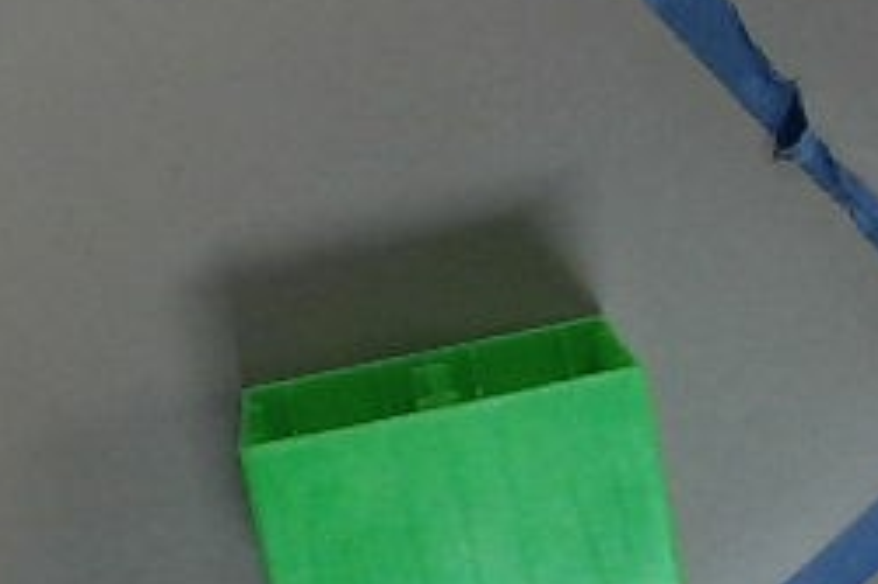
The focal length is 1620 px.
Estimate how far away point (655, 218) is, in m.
0.270
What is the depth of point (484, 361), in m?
0.268
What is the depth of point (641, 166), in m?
0.268
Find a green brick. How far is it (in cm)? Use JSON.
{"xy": [449, 494], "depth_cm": 24.4}
